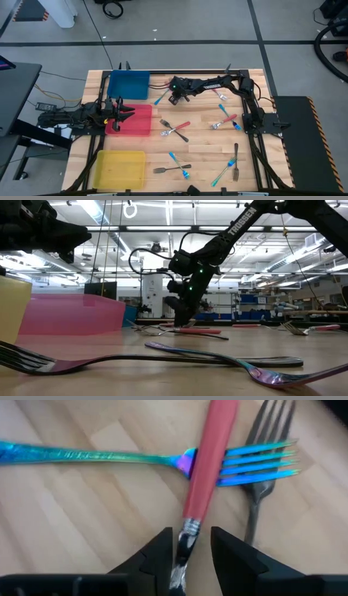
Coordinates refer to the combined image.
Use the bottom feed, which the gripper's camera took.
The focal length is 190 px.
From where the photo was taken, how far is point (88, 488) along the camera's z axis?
117 millimetres

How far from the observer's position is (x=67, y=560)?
0.348ft

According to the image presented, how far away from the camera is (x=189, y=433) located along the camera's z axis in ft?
0.424

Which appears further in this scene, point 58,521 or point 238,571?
point 58,521

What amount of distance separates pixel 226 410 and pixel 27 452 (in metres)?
0.127

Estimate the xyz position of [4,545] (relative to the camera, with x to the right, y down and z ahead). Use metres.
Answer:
(-0.094, 0.027, 0.106)

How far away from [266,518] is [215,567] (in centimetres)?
4.9

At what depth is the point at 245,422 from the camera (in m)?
0.134

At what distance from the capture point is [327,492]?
0.411ft

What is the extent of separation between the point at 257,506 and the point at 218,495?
0.98 inches

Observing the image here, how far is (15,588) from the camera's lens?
3.3 centimetres

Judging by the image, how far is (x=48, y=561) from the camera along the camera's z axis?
106 millimetres

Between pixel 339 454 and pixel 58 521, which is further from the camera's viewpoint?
pixel 339 454

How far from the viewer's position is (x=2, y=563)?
0.104 metres

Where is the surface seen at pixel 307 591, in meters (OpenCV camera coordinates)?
(0.028, 0.019, 0.039)

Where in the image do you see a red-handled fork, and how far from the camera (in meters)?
(211, 464), 0.114 meters

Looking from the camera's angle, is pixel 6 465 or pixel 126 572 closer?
pixel 126 572

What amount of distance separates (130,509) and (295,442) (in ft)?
0.399
